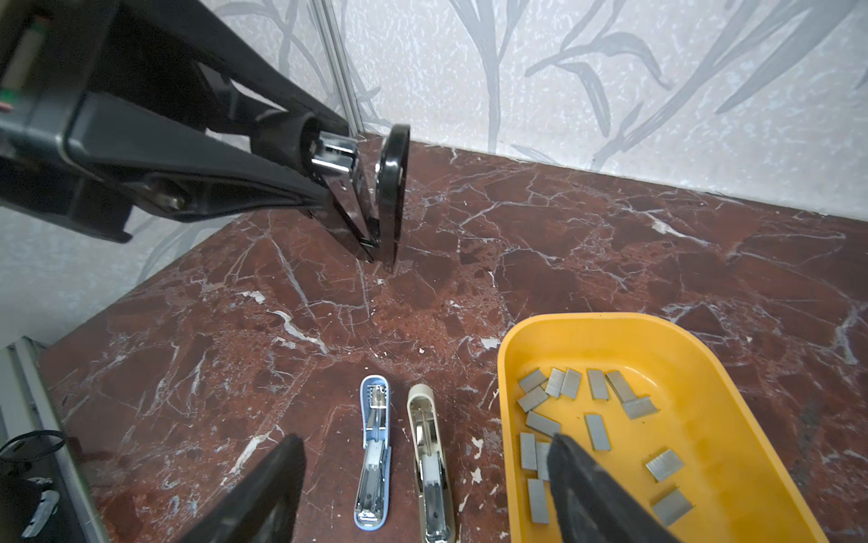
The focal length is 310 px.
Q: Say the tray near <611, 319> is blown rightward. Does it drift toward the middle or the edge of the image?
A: the edge
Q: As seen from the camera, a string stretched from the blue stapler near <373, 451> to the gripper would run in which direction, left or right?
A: right
